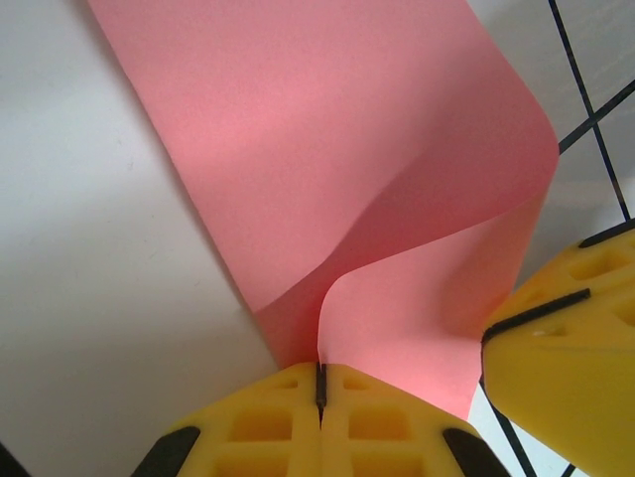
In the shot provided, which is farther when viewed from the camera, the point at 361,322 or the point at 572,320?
the point at 361,322

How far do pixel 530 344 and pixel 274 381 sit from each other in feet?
0.164

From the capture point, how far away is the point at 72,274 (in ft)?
0.242

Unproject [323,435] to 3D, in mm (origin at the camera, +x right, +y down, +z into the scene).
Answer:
(1, 31, 62)

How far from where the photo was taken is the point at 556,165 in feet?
0.455

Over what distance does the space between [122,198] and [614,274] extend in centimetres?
9.9

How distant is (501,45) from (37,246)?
5.56 inches

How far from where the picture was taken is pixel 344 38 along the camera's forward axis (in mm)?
98

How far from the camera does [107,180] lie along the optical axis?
0.251 ft

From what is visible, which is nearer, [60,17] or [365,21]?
[60,17]

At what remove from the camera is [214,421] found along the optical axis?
0.066m

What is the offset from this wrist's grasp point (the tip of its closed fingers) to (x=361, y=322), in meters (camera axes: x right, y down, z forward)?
(0.010, -0.014, 0.004)

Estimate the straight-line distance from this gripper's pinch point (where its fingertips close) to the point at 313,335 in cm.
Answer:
1.2

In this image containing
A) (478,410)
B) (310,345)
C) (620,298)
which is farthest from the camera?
(478,410)

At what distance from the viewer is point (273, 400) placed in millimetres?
73

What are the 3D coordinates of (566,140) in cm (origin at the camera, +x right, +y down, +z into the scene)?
(9.1, -3.7, 14.2)

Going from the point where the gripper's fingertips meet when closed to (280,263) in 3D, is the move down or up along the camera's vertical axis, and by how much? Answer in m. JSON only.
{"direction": "up", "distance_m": 0.029}

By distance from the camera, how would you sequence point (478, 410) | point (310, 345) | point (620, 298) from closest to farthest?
point (620, 298) → point (310, 345) → point (478, 410)

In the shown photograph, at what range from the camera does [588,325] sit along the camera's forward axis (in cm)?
6.8

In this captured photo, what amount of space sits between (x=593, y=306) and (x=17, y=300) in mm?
105

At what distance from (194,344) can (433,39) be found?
103 millimetres

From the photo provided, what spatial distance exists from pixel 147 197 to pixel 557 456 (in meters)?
0.158

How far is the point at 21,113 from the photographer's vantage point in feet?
0.231

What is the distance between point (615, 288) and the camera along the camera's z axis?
0.240ft

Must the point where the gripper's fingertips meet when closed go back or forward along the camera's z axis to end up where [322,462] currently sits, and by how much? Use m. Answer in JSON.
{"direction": "back", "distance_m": 0.038}

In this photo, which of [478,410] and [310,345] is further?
[478,410]

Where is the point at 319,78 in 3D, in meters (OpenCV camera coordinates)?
(0.001, -0.039, 0.094)
